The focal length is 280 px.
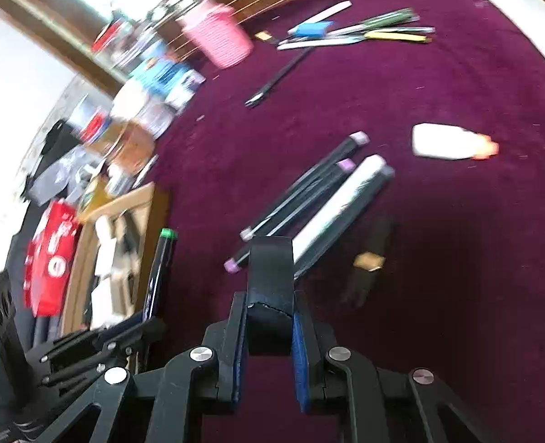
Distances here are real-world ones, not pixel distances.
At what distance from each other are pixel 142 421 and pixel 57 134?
5.611 feet

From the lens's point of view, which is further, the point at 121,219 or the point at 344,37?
the point at 121,219

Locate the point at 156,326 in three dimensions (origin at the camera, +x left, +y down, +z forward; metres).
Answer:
(0.092, 0.083, 0.197)

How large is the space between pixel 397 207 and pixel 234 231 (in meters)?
0.167

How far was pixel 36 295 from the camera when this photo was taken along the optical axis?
2.511 feet

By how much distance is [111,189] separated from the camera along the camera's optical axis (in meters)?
0.460

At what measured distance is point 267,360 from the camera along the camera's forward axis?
0.706ft

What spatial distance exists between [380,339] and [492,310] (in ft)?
0.284

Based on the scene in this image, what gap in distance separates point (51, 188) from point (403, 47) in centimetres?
144.0

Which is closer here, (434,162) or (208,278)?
(434,162)

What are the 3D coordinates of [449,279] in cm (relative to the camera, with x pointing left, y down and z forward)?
(-12.8, 4.1, 16.8)

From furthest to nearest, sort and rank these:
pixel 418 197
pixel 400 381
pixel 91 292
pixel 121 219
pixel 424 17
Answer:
pixel 121 219, pixel 91 292, pixel 424 17, pixel 418 197, pixel 400 381

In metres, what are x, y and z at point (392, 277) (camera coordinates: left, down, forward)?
(-0.090, 0.041, 0.193)

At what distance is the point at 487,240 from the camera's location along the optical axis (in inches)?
6.35

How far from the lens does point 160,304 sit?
209mm

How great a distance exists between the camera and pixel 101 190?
477mm

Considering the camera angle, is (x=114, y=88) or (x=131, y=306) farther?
(x=114, y=88)

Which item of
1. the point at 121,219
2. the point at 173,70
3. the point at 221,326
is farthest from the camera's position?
the point at 173,70

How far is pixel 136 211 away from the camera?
0.400m

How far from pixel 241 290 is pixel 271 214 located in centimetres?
7.7

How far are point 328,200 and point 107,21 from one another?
1.712 metres

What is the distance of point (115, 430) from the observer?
44 millimetres

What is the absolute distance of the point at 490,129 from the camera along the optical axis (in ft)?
0.610
